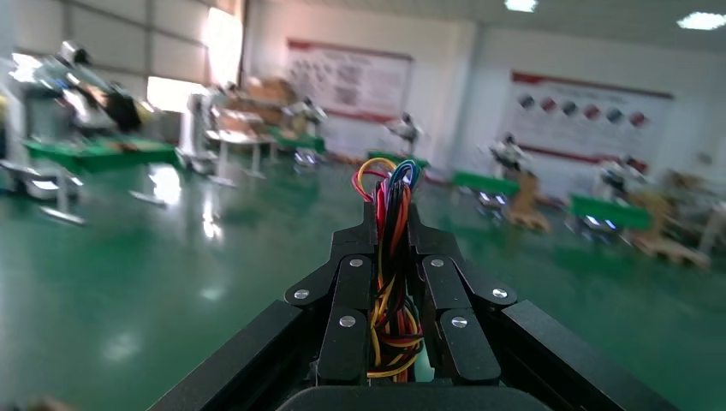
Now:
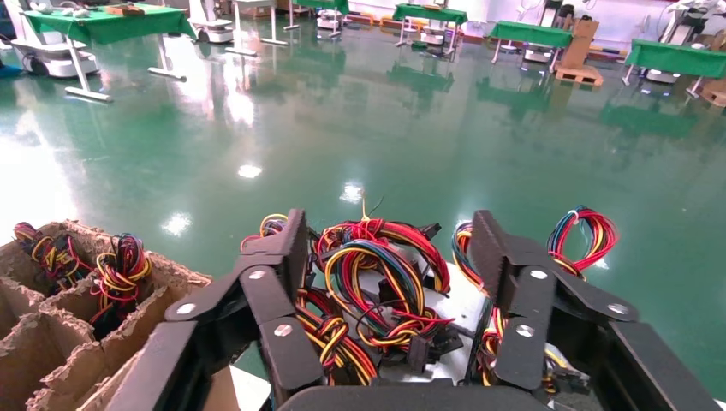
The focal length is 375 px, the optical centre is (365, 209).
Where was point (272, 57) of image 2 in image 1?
[251, 188]
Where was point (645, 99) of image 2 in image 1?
[587, 244]
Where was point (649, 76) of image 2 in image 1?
[588, 224]
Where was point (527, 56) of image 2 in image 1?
[483, 200]
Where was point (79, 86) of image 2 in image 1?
[56, 207]
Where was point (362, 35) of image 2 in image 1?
[336, 173]
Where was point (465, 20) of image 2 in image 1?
[428, 167]
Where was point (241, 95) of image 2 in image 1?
[216, 222]
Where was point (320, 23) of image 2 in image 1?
[299, 160]
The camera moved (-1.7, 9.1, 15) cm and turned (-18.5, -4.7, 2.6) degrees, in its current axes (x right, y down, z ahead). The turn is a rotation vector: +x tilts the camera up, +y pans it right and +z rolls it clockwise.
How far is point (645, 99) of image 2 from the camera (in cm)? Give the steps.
Same point in image 1: (587, 244)
Lens distortion: small
Corrected for the turn = (587, 244) rotated by (18.5, 4.7, -2.6) degrees = (637, 108)
Shift in y = 108 - 99 = 9 px, too small to triangulate
Depth ≈ 489.9 cm
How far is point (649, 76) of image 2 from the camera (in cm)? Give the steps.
Same point in image 1: (588, 224)
Lens distortion: small
Corrected for the turn = (588, 224) rotated by (18.5, 4.7, -2.6) degrees = (642, 85)
Shift in y = 85 - 76 = 9 px, too small to triangulate
Depth ≈ 573.7 cm
